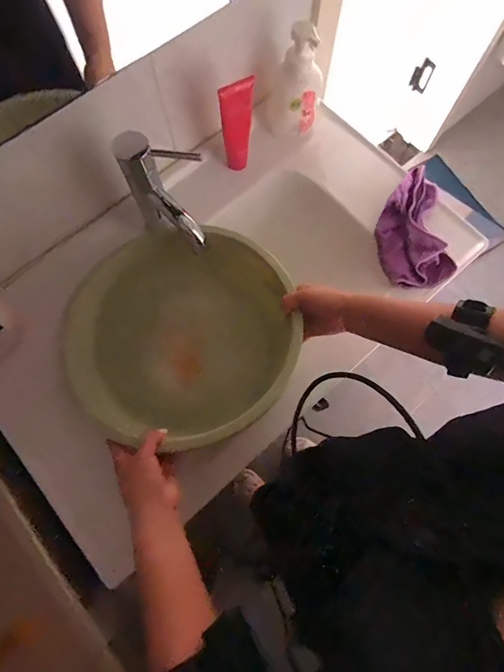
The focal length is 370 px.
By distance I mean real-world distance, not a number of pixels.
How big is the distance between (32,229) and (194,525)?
0.464 m

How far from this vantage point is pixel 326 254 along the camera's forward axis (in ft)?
2.557

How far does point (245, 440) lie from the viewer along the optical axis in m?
0.483

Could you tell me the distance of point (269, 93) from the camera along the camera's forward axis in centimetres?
64.2

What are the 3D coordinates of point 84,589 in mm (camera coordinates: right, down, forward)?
(-225, 342, 493)

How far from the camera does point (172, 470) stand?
0.436m

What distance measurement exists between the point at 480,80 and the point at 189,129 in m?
1.331

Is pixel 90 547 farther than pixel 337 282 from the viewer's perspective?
No

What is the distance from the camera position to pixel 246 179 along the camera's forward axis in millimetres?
731

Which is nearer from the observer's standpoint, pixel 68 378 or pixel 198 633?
pixel 198 633

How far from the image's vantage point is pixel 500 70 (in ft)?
4.252

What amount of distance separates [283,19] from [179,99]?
202 mm

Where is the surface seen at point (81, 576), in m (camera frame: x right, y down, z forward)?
(-0.233, 0.329, 0.500)

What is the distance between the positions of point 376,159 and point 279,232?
0.233m

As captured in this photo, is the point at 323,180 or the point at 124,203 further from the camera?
the point at 323,180

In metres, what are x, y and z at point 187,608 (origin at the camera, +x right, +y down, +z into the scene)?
(-0.061, 0.256, 0.344)

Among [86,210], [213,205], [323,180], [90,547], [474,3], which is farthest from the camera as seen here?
[474,3]

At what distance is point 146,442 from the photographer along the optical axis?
0.443 m

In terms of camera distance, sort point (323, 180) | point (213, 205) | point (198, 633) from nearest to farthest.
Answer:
point (198, 633) → point (323, 180) → point (213, 205)

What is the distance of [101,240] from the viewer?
586 millimetres

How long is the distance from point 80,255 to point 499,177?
1921mm

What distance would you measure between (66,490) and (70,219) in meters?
0.401

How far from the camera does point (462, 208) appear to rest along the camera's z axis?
5.198 ft
